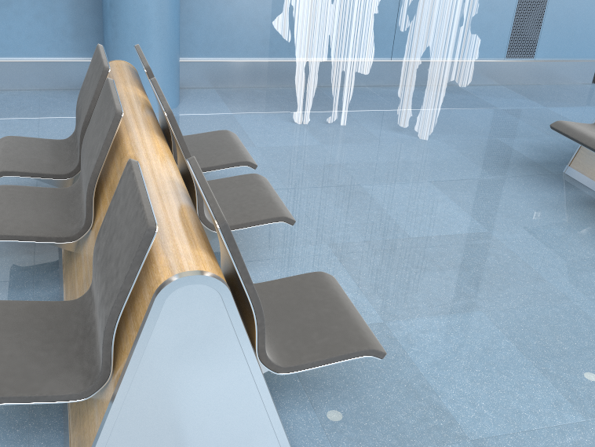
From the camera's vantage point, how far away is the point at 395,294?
10.8 ft

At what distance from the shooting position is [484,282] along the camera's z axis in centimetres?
348

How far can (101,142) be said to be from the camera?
8.75 feet

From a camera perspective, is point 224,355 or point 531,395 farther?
point 531,395

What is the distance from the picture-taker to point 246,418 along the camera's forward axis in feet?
6.77

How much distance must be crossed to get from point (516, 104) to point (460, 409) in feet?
14.8

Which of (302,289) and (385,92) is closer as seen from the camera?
(302,289)

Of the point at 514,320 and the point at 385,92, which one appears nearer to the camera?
the point at 514,320

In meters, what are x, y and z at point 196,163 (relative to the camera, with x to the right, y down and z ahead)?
(-0.32, -0.19, 2.18)

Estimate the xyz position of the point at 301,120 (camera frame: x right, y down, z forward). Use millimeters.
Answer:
(33, -807, 5484)

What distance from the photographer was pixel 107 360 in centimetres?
192

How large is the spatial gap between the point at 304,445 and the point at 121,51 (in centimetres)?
378

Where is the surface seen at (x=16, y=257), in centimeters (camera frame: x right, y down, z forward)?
(-136, 16, 331)

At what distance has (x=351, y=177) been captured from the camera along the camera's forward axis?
459 cm

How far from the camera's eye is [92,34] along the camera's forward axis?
573 cm

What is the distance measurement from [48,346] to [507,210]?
3.04 meters

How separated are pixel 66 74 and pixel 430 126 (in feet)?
9.90

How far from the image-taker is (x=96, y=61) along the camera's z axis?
11.1 ft

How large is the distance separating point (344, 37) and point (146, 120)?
2751 mm

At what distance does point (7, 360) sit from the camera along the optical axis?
2002 mm

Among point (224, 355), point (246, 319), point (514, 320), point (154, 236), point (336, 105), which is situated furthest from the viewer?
point (336, 105)

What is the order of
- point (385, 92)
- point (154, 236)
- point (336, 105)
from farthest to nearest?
point (385, 92), point (336, 105), point (154, 236)

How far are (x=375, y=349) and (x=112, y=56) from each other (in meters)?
3.88
